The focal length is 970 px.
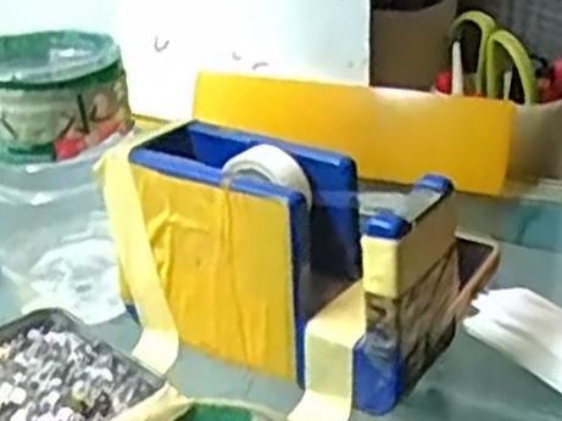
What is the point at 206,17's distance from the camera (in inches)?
22.97

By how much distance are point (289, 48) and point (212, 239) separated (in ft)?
0.750

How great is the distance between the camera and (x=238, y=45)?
577 millimetres

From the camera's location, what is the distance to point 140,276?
0.390 m

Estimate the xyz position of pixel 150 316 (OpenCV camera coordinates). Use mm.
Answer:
(-53, 44, 396)

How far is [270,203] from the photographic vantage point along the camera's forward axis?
335 millimetres

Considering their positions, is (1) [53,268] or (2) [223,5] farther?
(2) [223,5]

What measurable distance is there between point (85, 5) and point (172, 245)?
0.307 meters

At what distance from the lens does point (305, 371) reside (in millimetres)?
357

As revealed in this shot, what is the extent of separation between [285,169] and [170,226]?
51mm

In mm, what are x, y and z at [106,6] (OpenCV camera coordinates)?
(-112, -131, 621)

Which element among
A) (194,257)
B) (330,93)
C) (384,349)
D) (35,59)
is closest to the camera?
(384,349)

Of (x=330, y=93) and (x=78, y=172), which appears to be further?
(x=330, y=93)

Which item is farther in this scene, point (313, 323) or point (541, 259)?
point (541, 259)

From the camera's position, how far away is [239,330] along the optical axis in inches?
14.49

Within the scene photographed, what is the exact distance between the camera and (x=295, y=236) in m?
0.339

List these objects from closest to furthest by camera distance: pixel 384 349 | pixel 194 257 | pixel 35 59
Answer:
1. pixel 384 349
2. pixel 194 257
3. pixel 35 59

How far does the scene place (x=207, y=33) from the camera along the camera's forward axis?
1.925ft

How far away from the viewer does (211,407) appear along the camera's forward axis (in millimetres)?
330

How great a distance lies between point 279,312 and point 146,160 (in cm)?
7.8

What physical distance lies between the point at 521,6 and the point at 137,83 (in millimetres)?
251

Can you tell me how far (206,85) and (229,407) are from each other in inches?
10.99

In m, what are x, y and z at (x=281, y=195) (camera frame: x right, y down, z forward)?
(0.000, -0.005, 0.335)
